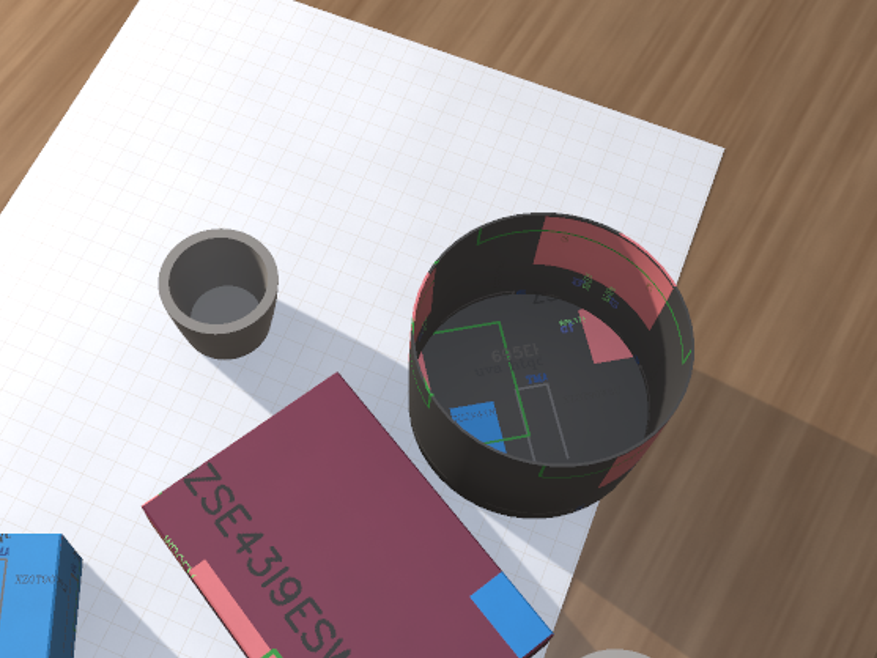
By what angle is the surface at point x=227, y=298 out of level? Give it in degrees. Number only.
0
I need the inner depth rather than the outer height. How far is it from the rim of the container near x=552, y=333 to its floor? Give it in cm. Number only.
6.1
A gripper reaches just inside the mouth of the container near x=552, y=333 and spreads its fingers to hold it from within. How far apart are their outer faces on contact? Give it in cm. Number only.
10.2
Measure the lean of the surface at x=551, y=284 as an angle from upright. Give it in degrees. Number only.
3
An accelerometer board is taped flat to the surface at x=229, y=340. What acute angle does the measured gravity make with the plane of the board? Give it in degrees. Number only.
7
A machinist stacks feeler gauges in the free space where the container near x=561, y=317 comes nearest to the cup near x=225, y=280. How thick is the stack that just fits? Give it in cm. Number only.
5.8
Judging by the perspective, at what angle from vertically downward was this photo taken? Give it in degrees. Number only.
27
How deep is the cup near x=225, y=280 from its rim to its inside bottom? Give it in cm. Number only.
3.3
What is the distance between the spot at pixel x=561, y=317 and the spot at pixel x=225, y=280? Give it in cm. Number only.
14.6
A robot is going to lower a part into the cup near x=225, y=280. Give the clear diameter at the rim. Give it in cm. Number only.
4.0
